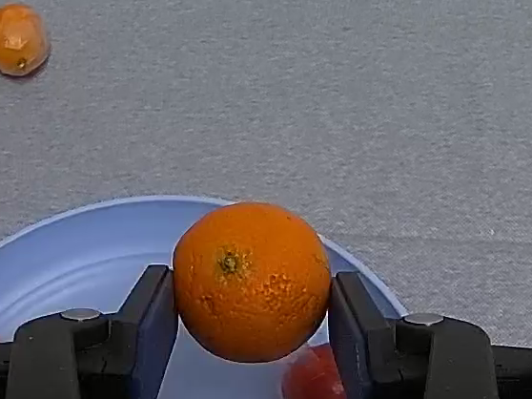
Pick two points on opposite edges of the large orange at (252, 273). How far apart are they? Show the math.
True span ≈ 3.4 cm
Endpoints: (246, 202), (261, 363)
Span in the image = sqrt((261 - 246)^2 + (363 - 202)^2) = 162 px
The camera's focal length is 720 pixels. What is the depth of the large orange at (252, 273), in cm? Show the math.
Distance from the camera = focal length * true span / span in the image = 720 * 3.4 / 162 = 15.1 cm
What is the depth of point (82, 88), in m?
0.360
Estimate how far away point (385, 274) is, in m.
0.269
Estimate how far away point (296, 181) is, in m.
0.305
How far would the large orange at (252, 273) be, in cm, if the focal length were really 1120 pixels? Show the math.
Distance from the camera = focal length * true span / span in the image = 1120 * 3.4 / 162 = 23.5 cm
